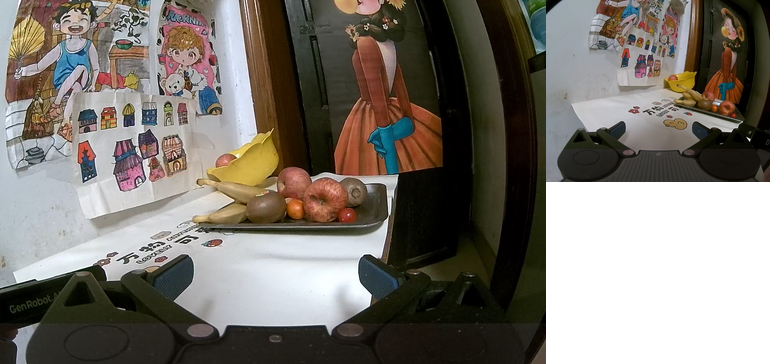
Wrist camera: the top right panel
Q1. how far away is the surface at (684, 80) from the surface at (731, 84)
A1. It comes to 81.9 cm.

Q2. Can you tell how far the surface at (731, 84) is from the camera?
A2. It's about 101.0 cm away.

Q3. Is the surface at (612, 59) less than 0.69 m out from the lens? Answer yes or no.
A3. Yes.

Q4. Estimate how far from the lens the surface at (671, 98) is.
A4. It's about 51.8 cm away.

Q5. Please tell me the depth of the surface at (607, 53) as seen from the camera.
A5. Depth: 31.0 cm.

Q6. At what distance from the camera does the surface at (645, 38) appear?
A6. 43.0 cm.

